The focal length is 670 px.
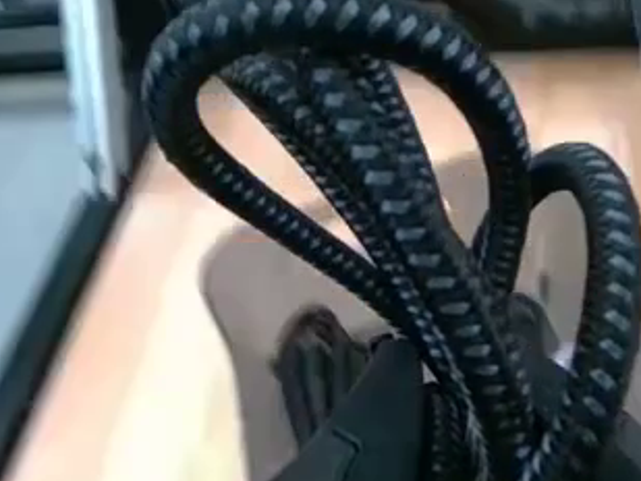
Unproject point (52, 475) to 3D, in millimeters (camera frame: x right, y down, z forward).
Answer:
(-117, 104, 310)

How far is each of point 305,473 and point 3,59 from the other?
512mm

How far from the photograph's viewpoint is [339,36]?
0.200 ft

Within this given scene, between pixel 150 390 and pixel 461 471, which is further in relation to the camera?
pixel 150 390

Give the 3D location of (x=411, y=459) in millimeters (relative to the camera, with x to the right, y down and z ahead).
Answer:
(9, 22, 66)

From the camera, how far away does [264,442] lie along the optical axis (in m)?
0.28

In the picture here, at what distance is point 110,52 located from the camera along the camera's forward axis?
1.403 ft

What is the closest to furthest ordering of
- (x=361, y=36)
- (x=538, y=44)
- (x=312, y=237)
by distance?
(x=361, y=36) → (x=312, y=237) → (x=538, y=44)

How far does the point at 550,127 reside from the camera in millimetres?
350

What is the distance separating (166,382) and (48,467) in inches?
2.43

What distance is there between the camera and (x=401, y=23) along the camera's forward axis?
0.198 feet

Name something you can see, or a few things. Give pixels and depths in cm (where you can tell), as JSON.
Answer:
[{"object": "gathered strands", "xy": [449, 421]}, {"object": "tray", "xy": [254, 326], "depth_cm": 28.1}]

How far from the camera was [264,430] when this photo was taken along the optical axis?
0.919 feet

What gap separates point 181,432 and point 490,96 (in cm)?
27.1

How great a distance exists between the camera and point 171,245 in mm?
373

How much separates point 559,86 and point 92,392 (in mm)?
291

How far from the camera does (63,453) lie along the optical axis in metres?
0.32

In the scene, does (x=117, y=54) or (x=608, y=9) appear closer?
(x=608, y=9)
